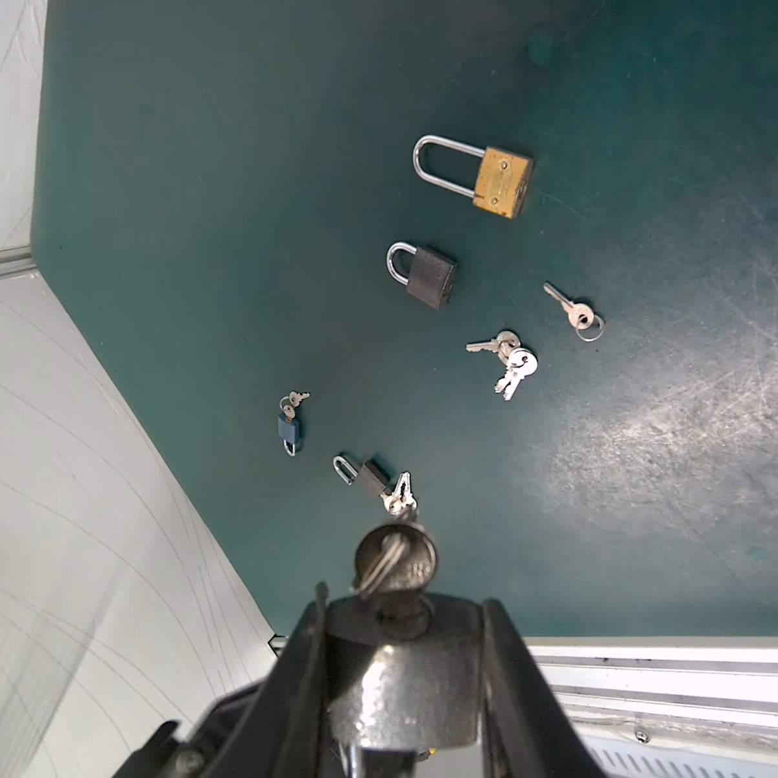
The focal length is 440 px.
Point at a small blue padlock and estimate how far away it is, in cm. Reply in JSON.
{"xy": [290, 425], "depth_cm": 45.1}
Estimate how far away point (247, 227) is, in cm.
38.7
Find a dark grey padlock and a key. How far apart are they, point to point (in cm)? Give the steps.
Dark grey padlock: pixel (432, 271), depth ≈ 28.6 cm
Key: pixel (523, 363), depth ≈ 28.4 cm
Offset in the image plane ≈ 8.1 cm
Depth offset = 28.6 − 28.4 = 0.2 cm
Total distance = √(offset in the image plane² + depth offset²) = √(8.1² + 0.2²) = 8.1 cm
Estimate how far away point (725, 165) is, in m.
0.193
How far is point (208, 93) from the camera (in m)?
0.353
